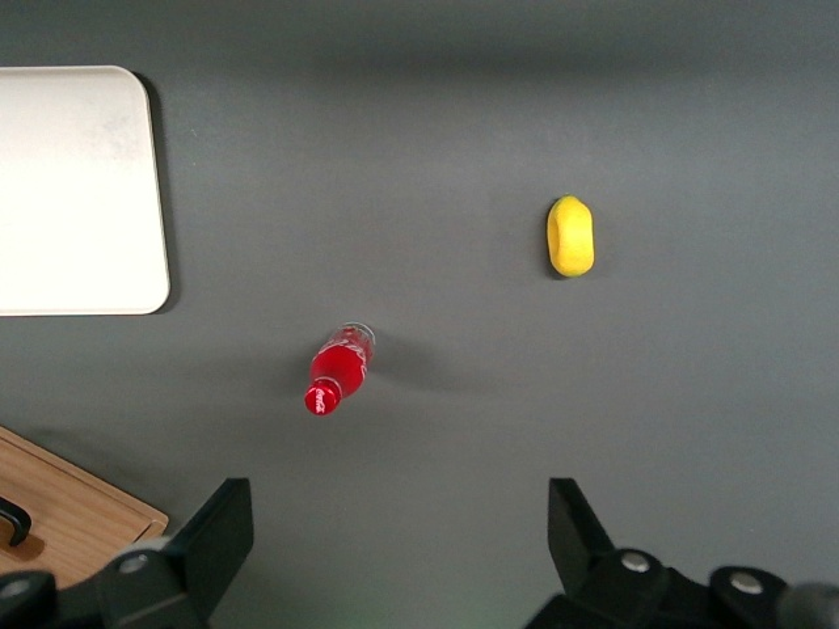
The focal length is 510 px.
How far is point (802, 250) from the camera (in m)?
0.579
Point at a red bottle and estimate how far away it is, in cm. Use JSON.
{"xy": [337, 368], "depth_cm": 45.7}
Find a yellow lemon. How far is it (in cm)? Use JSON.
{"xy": [570, 237], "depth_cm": 52.8}
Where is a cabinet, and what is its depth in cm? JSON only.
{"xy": [71, 515], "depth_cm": 57.1}
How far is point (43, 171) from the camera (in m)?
0.564
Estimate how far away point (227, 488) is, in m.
0.138
